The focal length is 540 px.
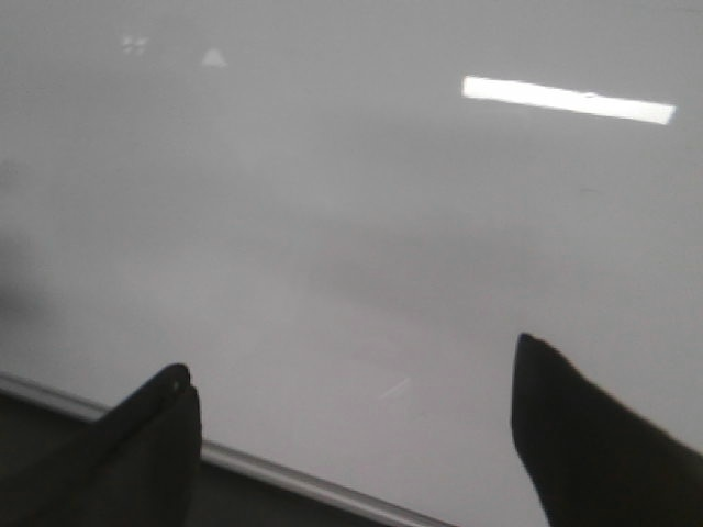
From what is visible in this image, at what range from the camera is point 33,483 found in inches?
2.83

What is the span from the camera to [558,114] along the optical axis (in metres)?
0.305

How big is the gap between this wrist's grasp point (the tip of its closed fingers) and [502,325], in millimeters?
231

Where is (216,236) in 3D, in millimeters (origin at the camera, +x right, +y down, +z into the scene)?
(-91, -10, 378)

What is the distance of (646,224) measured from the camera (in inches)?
11.84

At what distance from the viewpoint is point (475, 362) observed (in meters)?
0.339

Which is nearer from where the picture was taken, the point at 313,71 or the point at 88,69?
the point at 313,71

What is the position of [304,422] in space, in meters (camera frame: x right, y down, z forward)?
(-0.031, 0.125, 0.395)

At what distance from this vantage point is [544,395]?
3.90 inches

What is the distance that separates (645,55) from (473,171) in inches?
4.16

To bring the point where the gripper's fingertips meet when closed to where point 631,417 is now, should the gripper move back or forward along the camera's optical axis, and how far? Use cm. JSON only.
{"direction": "back", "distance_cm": 3.1}

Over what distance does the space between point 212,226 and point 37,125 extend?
0.158 meters

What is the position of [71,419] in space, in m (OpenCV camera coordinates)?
(-0.233, 0.143, 0.461)

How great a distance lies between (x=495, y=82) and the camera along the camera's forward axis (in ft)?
1.019

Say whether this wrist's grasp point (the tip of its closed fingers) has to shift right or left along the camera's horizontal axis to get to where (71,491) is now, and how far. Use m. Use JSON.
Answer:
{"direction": "left", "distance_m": 0.038}

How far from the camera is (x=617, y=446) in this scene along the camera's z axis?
7.7cm

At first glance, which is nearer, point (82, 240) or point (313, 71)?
point (313, 71)

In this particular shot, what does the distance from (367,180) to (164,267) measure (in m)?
0.166

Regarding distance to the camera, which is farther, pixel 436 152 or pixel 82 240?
pixel 82 240

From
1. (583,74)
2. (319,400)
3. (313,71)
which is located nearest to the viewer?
(583,74)

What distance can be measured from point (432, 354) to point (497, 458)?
0.082 meters

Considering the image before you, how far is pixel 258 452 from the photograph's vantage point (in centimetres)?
41.3

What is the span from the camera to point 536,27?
0.988ft

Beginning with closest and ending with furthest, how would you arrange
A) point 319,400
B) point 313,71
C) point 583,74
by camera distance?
point 583,74, point 313,71, point 319,400

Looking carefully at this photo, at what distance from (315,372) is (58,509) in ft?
1.046

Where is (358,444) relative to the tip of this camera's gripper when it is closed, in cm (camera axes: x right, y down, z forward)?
(0.5, 10.5, 26.9)
